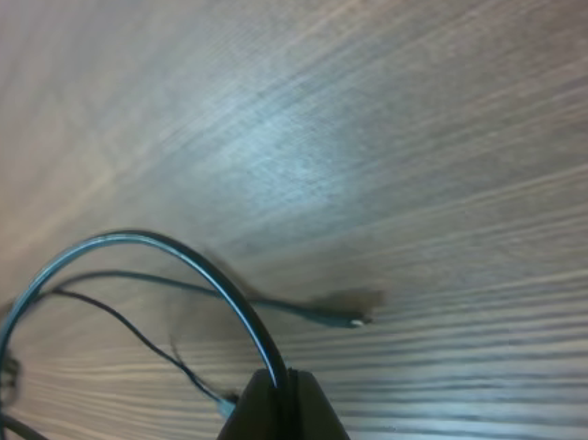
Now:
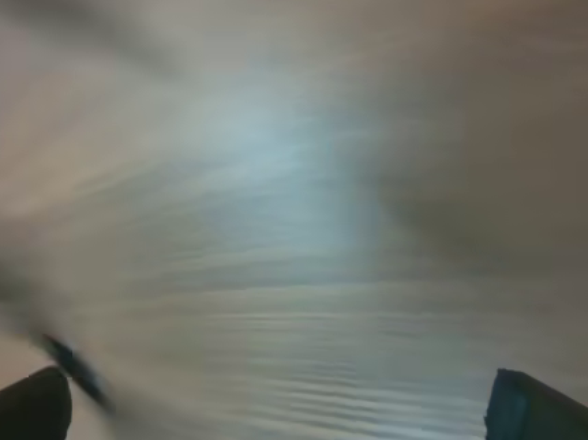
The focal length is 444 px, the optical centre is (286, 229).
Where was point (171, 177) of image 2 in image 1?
[208, 154]
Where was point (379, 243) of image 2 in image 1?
[409, 178]
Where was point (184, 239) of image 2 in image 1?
[227, 209]
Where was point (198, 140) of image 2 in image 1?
[230, 115]
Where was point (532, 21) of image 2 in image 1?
out of view
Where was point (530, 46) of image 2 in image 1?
out of view
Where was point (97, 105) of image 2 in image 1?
[133, 100]
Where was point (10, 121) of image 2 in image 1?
[55, 131]
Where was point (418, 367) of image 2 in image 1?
[459, 290]
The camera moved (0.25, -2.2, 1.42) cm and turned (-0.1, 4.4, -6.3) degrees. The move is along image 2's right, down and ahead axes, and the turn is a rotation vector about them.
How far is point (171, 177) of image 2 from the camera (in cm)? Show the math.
Match in image 1: (208, 154)
Lens distortion: small
Without the rotation = (208, 154) rotated by (0.1, -4.4, 6.3) degrees = (181, 142)
Parallax in y = 142 − 177 = -35 px
Pixels from centre = 142 − 229 = -87 px
Depth = (focal length × move down − pixels from centre × move ahead) ÷ parallax = (444 × (-2.2) − (-87) × 1.42) ÷ (-35) = (-976.8 − (-123.54)) ÷ (-35) = -853.26 ÷ (-35) = 24.4 cm
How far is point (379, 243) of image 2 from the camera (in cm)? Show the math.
Match in image 1: (409, 178)
Lens distortion: small
Without the rotation = (409, 178) rotated by (0.1, -4.4, 6.3) degrees = (378, 190)
Parallax in y = 190 − 243 = -53 px
Pixels from centre = 190 − 229 = -39 px
Depth = (focal length × move down − pixels from centre × move ahead) ÷ parallax = (444 × (-2.2) − (-39) × 1.42) ÷ (-53) = (-976.8 − (-55.38)) ÷ (-53) = -921.42 ÷ (-53) = 17.4 cm
